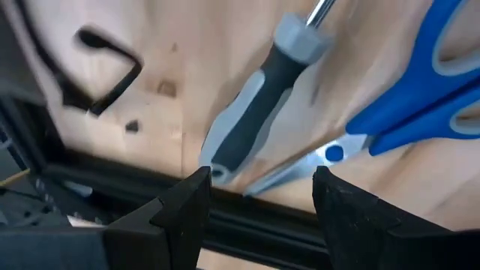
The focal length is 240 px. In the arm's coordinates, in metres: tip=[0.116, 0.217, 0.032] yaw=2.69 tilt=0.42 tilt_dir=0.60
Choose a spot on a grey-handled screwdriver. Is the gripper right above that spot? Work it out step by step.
Grey-handled screwdriver: pixel (255, 112)
Going straight down, the gripper lands at: (273, 129)
Offset right in the picture ≈ -0.008 m
Offset up in the picture ≈ 0.023 m
Picture right, in the arm's axes = (cos(yaw), sin(yaw)) = (cos(2.69), sin(2.69)) = (-0.900, 0.436)
Picture up, in the arm's axes = (-sin(yaw), cos(yaw)) = (-0.436, -0.900)
Move = offset right × picture right + offset up × picture up = -0.008 × (-0.900, 0.436) + 0.023 × (-0.436, -0.900) = (-0.003, -0.024) m
Goal = tip + move = (0.116, 0.217) + (-0.003, -0.024) = (0.113, 0.193) m
Distance to move = √((-0.003)² + (-0.024)²) = 0.024 m
Lined up (within 0.02 m)? 0.024 ≥ 0.02, so no
